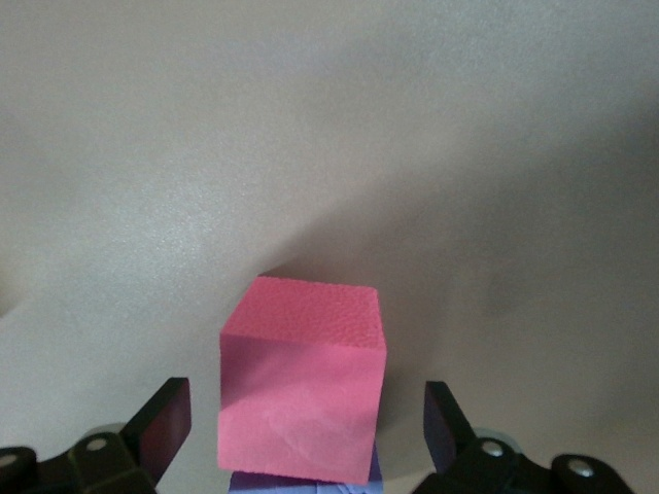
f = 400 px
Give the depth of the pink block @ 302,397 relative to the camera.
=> 0.145 m
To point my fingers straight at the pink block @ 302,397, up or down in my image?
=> Up
